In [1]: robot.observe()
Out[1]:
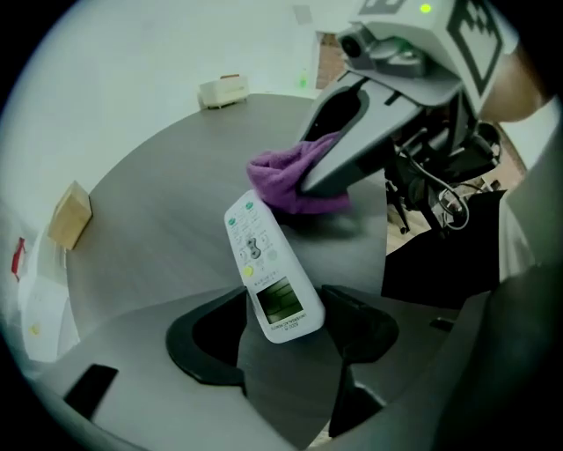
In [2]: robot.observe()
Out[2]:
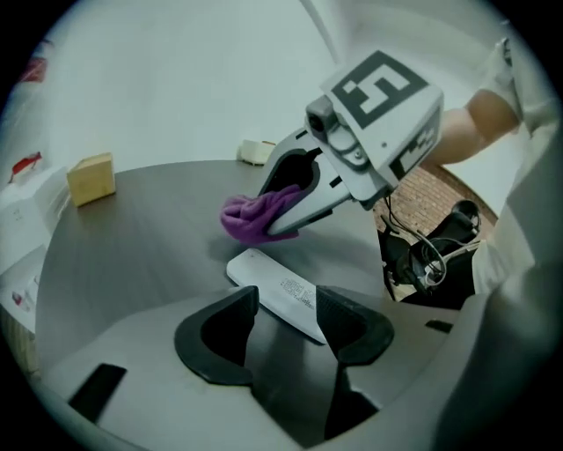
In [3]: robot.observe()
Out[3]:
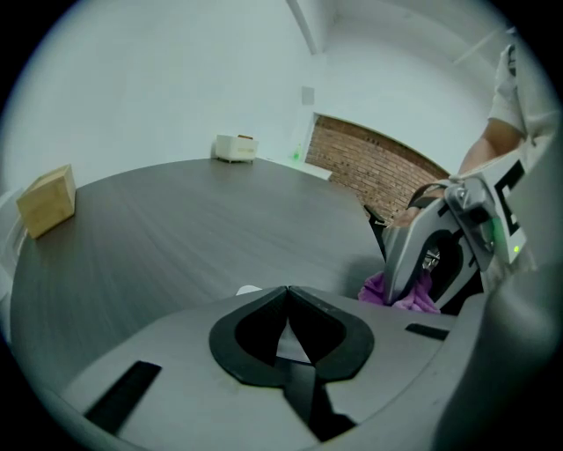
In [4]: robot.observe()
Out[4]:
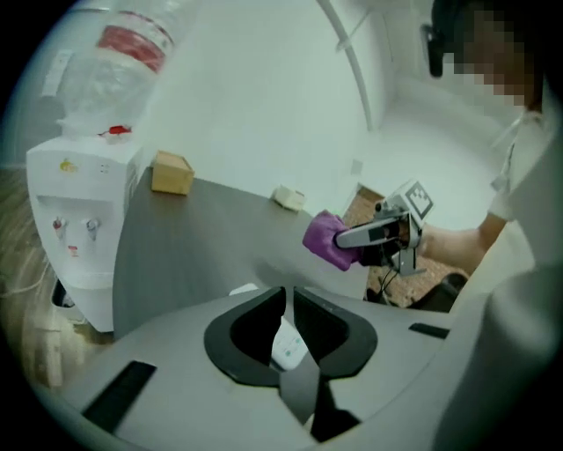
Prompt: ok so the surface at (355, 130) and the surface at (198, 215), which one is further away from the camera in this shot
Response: the surface at (355, 130)

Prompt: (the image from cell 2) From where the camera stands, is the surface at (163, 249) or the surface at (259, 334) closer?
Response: the surface at (259, 334)

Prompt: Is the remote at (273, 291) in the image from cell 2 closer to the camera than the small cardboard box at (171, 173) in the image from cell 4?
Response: yes

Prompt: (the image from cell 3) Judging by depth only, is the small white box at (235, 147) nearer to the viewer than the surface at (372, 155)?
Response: yes

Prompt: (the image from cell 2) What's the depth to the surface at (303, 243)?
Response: ~8.9 inches

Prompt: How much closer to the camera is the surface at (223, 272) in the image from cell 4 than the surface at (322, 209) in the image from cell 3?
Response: 5.7 inches

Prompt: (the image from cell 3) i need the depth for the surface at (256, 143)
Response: ~26.2 inches

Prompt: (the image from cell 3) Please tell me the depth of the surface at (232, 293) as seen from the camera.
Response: ~4.6 inches

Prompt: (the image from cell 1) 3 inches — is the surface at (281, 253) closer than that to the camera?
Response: no

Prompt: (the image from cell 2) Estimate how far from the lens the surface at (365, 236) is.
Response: ~12.3 inches

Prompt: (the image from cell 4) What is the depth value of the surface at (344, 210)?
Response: ~76.0 inches

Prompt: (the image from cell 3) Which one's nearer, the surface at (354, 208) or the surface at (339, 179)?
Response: the surface at (354, 208)

